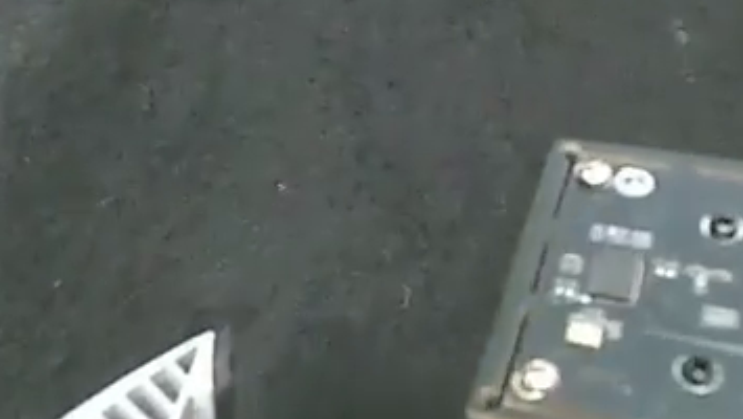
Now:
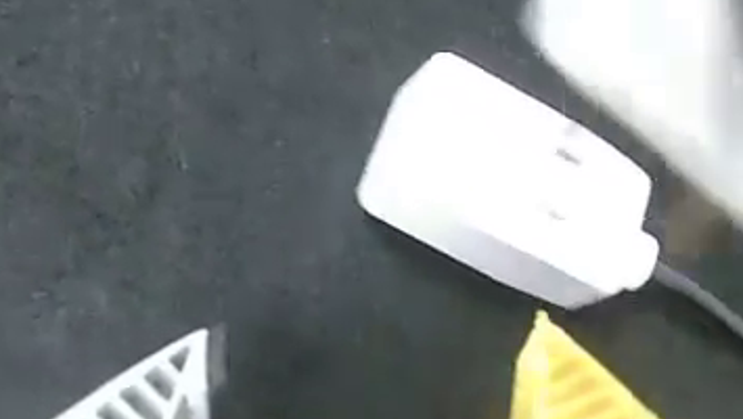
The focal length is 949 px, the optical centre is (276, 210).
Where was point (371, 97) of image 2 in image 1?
hidden
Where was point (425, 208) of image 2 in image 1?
hidden
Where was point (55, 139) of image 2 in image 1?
[402, 155]
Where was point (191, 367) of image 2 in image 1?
on the gripper
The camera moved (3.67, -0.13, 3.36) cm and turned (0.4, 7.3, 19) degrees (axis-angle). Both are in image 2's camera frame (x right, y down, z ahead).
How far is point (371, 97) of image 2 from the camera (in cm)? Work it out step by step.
In image 1: hidden, so can't triangulate
Depth: about 19.3 cm
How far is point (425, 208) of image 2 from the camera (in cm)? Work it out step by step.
In image 1: hidden, so can't triangulate
Depth: about 17.2 cm
